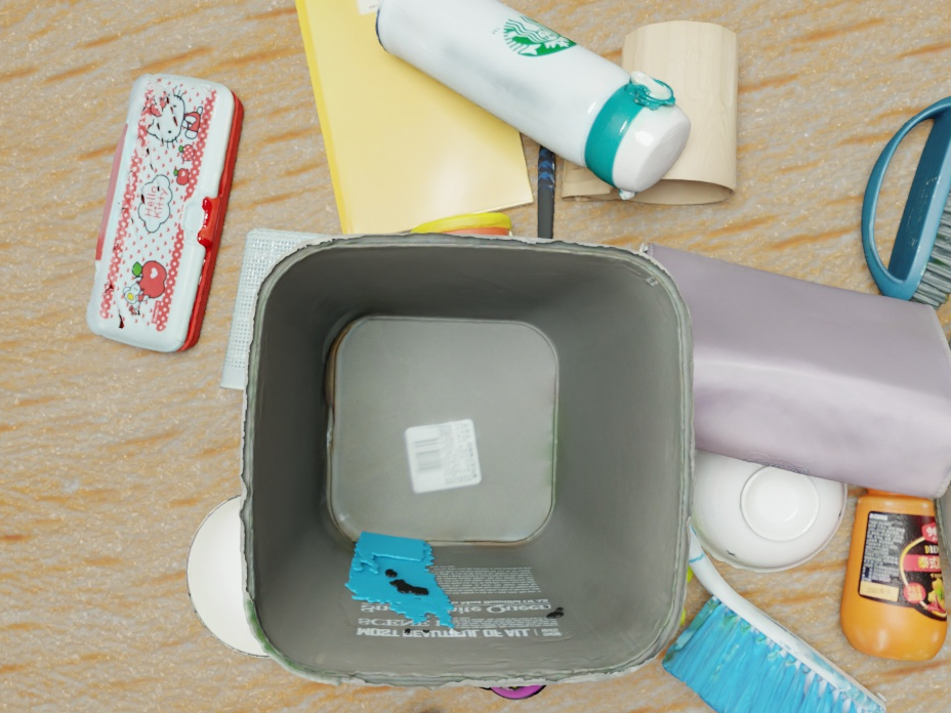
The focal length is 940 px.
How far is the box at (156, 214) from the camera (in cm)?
69.3
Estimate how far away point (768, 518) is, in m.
0.609
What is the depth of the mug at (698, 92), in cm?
64.6
